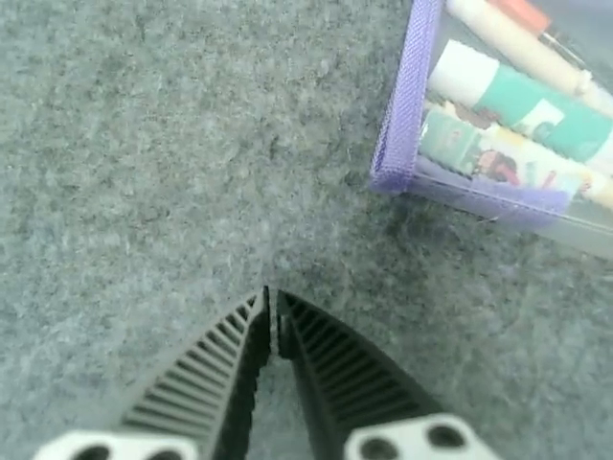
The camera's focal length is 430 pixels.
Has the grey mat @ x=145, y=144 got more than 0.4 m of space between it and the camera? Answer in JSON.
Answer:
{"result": false}
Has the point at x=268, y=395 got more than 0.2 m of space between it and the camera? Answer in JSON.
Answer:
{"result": false}
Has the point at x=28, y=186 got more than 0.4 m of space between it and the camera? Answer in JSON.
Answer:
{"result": false}
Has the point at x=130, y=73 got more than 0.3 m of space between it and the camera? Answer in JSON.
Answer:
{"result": false}
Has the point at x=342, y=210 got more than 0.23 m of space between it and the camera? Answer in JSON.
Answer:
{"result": false}
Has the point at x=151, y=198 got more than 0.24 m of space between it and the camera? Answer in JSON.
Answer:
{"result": false}
